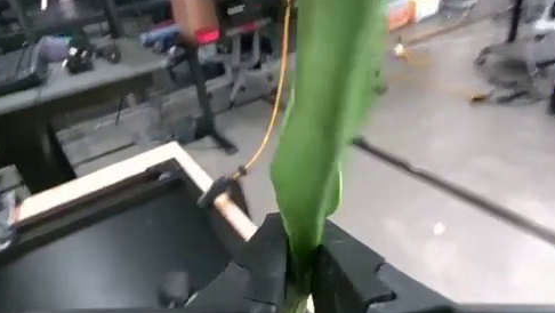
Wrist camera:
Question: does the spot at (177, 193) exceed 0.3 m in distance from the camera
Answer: yes

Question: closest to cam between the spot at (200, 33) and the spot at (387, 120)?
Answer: the spot at (200, 33)

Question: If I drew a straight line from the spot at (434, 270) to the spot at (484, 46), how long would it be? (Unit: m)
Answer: about 2.88 m

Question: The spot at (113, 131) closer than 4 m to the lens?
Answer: yes

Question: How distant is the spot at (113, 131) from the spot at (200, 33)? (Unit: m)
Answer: about 1.32 m

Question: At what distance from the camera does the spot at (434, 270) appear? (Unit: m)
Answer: about 1.45 m

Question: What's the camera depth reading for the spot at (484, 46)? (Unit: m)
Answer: about 3.54 m

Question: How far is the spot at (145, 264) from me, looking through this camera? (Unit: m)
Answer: about 0.50 m

